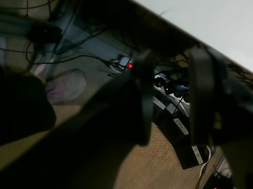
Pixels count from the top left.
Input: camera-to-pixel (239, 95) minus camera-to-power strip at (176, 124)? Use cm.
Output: roughly -90.2cm
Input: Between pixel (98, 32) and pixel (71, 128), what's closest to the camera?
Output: pixel (71, 128)
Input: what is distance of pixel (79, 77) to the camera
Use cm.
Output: roughly 100.1cm
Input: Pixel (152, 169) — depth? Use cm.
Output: roughly 109.4cm
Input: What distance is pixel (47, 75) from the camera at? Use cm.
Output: roughly 102.5cm
